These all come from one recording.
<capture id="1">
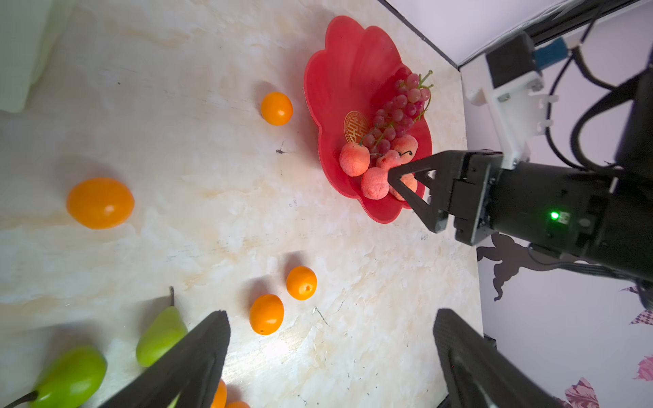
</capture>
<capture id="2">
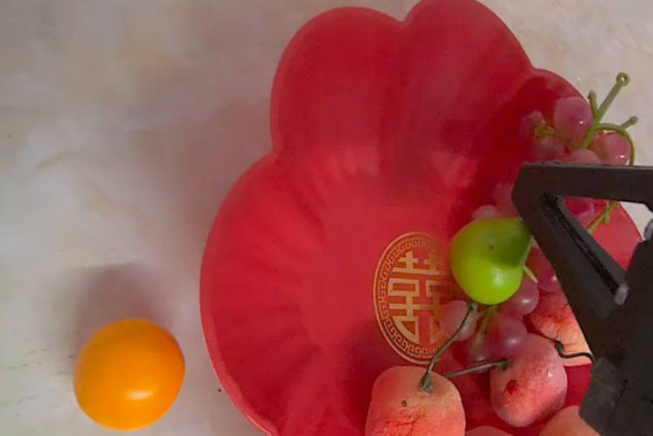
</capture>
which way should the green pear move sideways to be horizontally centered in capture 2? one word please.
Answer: left
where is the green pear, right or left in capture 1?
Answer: left
